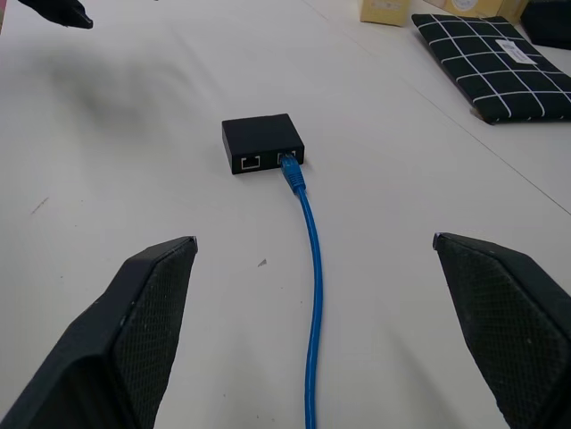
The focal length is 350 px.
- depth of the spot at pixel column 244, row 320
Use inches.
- 7.5 inches
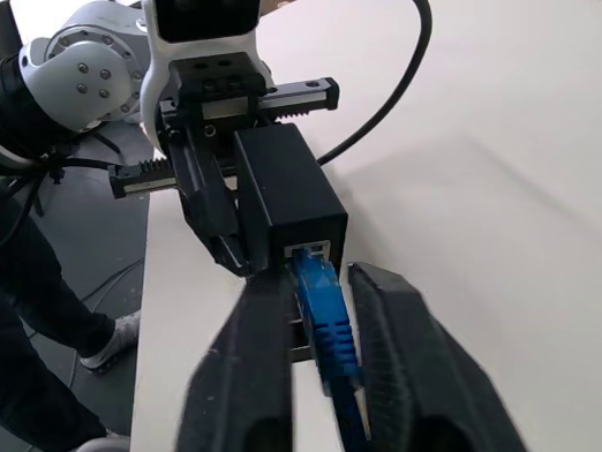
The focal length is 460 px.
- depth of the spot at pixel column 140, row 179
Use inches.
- 7.5 inches
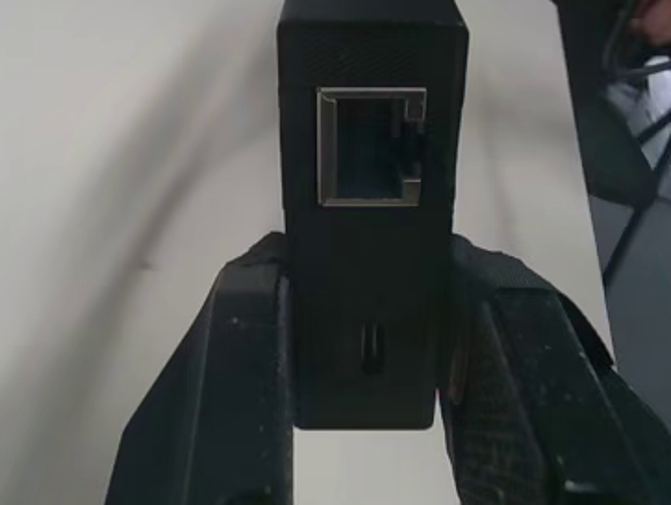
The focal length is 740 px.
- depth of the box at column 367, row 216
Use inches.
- 3.3 inches
